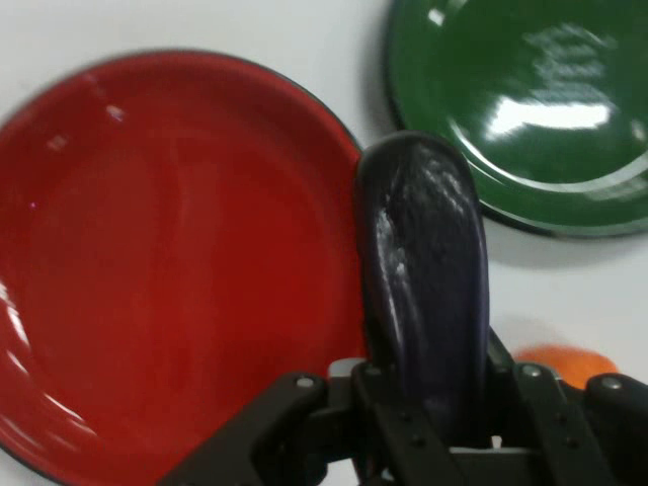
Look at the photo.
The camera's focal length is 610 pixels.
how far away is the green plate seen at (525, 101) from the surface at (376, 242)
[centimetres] 25.7 centimetres
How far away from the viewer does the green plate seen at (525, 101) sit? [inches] 14.5 inches
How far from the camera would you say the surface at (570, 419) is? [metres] 0.110 metres
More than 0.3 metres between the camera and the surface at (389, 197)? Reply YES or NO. NO
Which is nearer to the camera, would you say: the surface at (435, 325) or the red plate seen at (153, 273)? The surface at (435, 325)
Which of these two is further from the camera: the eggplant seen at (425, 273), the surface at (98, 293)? The surface at (98, 293)
